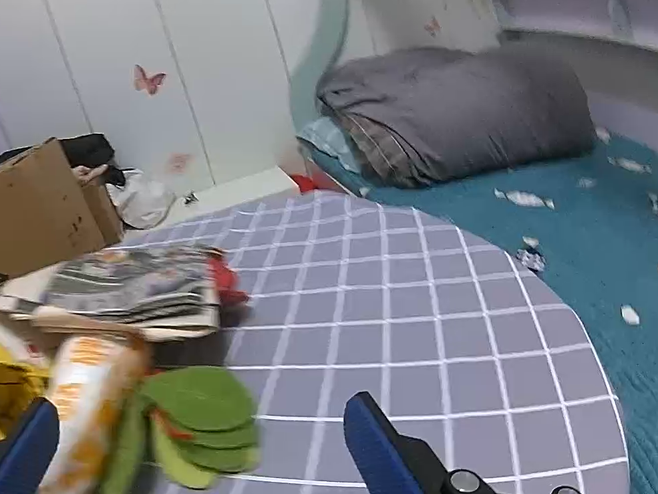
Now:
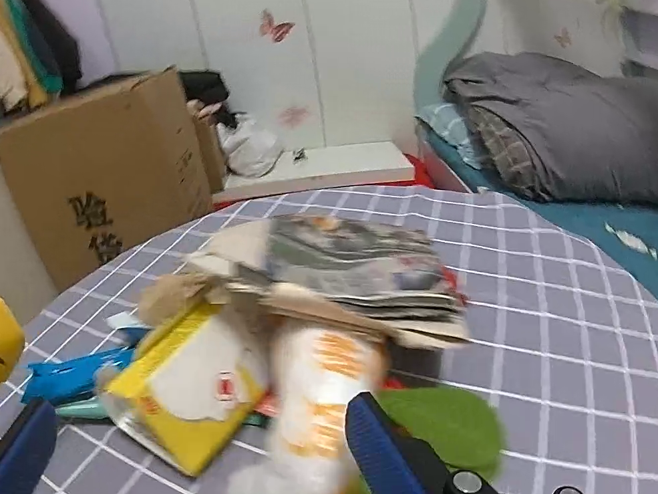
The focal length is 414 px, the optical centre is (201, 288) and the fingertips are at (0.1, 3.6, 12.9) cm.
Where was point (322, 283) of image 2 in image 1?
[90, 304]
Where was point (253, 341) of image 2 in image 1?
[47, 355]
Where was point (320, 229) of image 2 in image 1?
[107, 262]
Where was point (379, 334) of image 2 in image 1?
[125, 333]
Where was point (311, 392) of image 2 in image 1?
[57, 379]
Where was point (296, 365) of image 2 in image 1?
[58, 364]
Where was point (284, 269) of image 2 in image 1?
[60, 298]
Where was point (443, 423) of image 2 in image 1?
[192, 397]
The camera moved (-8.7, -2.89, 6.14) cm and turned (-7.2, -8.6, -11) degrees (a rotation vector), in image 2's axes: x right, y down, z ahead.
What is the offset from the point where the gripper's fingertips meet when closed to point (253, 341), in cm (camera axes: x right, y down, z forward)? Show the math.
Same point in image 1: (47, 355)
Lens distortion: small
Without the rotation = (47, 355) rotated by (7.2, 8.6, 11) degrees = (111, 278)
Parallax in x = 111 - 253 = -142 px
Pixels from centre = 111 - 201 = -90 px
Depth = (focal length · move right - pixels from centre · move ahead) / parallax = (414 · (-8.7) - (-90) · 6.14) / (-142) = (-3601.8 - (-552.6)) / (-142) = -3049.2 / (-142) = 21.5 cm
Right of the camera = (x - centre x) · depth / focal length = (253 - 201) · 21.5 / 414 = 2.7 cm
Down from the camera = (y - centre y) · depth / focal length = (341 - 288) · 21.5 / 414 = 2.8 cm
From the fingertips = (right, down, depth) - fingertips = (2.7, 2.8, 21.5) - (0.1, 3.6, 12.9) = (2.6, -0.8, 8.6) cm
Is that point where the fingertips would close? no
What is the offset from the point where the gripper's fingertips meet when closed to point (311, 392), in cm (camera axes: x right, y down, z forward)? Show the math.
Same point in image 1: (57, 379)
Lens distortion: too large to triangulate
Depth ≈ 14.3 cm
Right of the camera ≈ 4.0 cm
Down from the camera ≈ 3.8 cm
From the fingertips = (right, down, depth) - fingertips = (4.0, 3.8, 14.3) - (0.1, 3.6, 12.9) = (3.9, 0.2, 1.4) cm
Is that point where the fingertips would close? maybe
